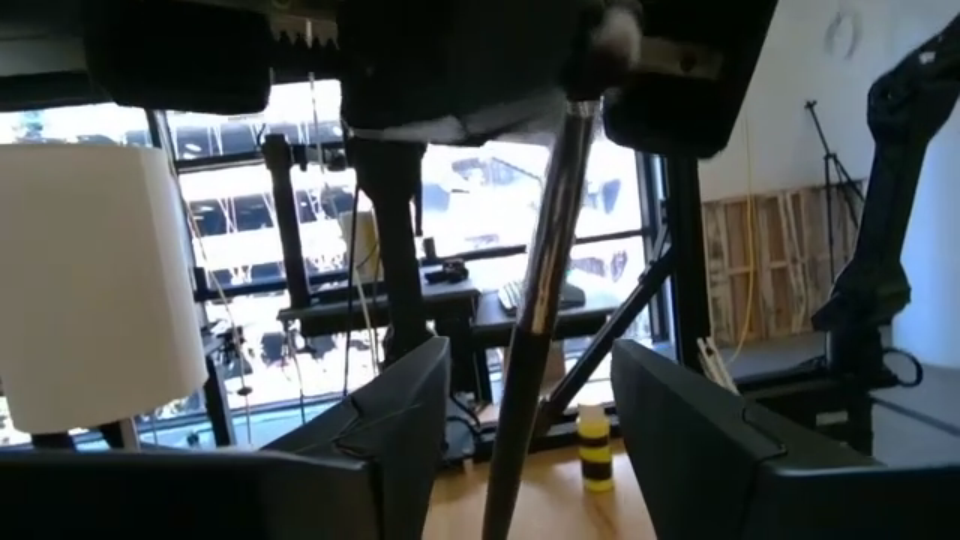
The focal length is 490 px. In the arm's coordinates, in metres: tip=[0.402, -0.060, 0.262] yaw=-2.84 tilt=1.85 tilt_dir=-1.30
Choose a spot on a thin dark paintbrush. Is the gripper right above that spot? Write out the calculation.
Thin dark paintbrush: pixel (539, 285)
Going straight down, the gripper lands at: (529, 359)
Error right in the image ≈ 0.002 m
Error up in the image ≈ -0.020 m (measured parallel to the ground, though from here the point appears above the landing spot)
Image right, in the arm's axes = (cos(yaw), sin(yaw)) = (cos(-2.84), sin(-2.84)) = (-0.955, -0.297)
Image up, in the arm's axes = (-sin(yaw), cos(yaw)) = (0.297, -0.955)
Move = error right × image right + error up × image up = 0.002 × (-0.955, -0.297) + (-0.020) × (0.297, -0.955) = (-0.008, 0.019) m
New position = tip + move = (0.402, -0.060) + (-0.008, 0.019) = (0.394, -0.041) m
Distance to move = √((-0.008)² + 0.019²) = 0.021 m
Lined up (within 0.02 m)? 0.021 ≥ 0.02, so no
